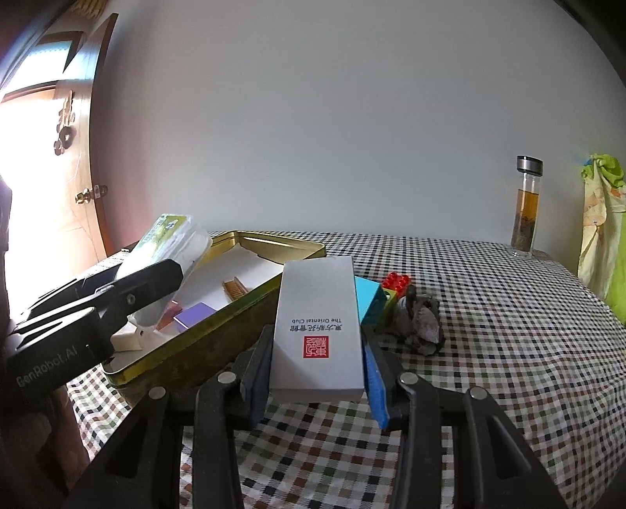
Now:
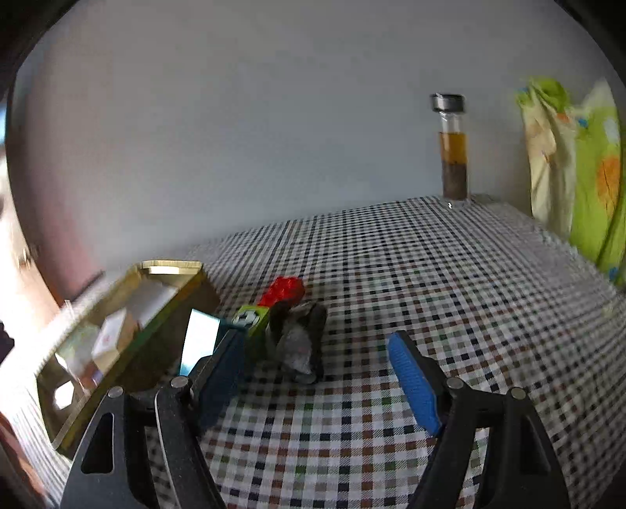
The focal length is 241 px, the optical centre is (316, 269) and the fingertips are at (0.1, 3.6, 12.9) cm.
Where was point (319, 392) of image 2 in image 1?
[435, 363]
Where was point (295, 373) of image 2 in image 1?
[420, 344]
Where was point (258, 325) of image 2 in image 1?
[390, 301]
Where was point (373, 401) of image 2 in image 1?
[475, 374]
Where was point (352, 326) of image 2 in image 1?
[452, 322]
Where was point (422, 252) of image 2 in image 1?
[497, 283]
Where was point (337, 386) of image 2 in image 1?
[448, 360]
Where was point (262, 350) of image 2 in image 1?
[389, 324]
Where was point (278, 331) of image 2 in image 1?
[410, 308]
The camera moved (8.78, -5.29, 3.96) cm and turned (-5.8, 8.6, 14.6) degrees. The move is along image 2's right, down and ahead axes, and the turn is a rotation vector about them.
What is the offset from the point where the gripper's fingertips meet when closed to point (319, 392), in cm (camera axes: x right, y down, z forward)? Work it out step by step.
In image 1: (435, 363)
Lens distortion: too large to triangulate
Estimated depth ≈ 16.0 cm
Right of the camera ≈ 0.3 cm
Down from the camera ≈ 9.0 cm
Offset = (right, down, depth) - fingertips = (0.3, 9.0, 16.0) - (0.1, 3.6, 12.9) = (0.2, 5.4, 3.1) cm
Between the fingers? no
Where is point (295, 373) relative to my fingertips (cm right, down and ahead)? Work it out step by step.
In image 1: (420, 344)
Lens distortion: too large to triangulate
Estimated depth ≈ 16.3 cm
Right of the camera ≈ -1.5 cm
Down from the camera ≈ 7.6 cm
Offset = (right, down, depth) - fingertips = (-1.5, 7.6, 16.3) - (0.1, 3.6, 12.9) = (-1.6, 4.0, 3.4) cm
Between the fingers? no
